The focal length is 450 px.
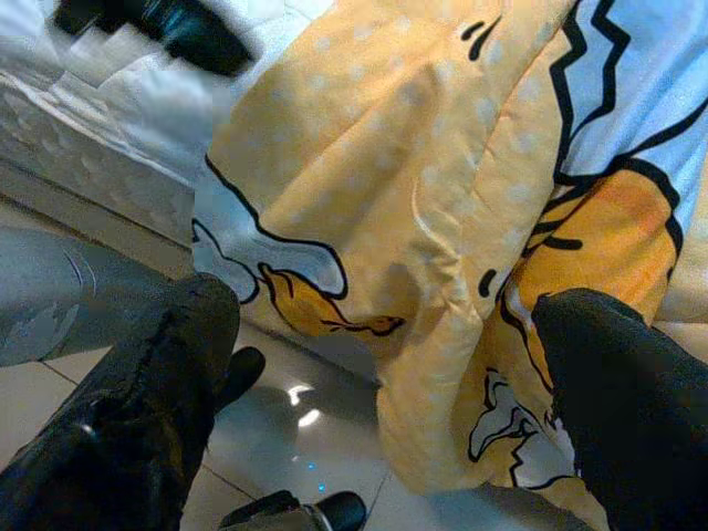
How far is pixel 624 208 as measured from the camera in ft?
0.731

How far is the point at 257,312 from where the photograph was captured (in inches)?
18.00

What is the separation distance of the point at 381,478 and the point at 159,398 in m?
0.737

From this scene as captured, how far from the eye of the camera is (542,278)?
252 millimetres

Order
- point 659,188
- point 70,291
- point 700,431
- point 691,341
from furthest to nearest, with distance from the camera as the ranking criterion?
point 70,291 > point 691,341 > point 659,188 > point 700,431

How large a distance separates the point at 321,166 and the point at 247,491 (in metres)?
0.633

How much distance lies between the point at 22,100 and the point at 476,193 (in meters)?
0.519

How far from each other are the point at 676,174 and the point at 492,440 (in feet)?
1.036

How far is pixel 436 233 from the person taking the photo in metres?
0.260

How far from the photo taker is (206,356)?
0.080 metres

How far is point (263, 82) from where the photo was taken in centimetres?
30.2

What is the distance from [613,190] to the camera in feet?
0.734

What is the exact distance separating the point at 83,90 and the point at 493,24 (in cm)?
37.7

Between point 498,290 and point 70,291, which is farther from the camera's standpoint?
point 70,291

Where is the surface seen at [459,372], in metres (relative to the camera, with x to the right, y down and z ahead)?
(0.072, 0.075, 0.302)

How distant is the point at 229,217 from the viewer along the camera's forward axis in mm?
377

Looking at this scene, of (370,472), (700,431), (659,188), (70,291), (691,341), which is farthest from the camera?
(370,472)

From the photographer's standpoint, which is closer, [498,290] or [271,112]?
[498,290]

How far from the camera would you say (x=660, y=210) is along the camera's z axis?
0.218 meters

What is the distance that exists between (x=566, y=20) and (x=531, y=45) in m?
0.018

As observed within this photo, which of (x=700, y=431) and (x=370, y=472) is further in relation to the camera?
(x=370, y=472)

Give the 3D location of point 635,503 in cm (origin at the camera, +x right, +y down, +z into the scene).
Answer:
(4.5, 3.9, 7.2)

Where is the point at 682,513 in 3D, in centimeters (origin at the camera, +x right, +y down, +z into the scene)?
(4.6, 3.5, 6.3)
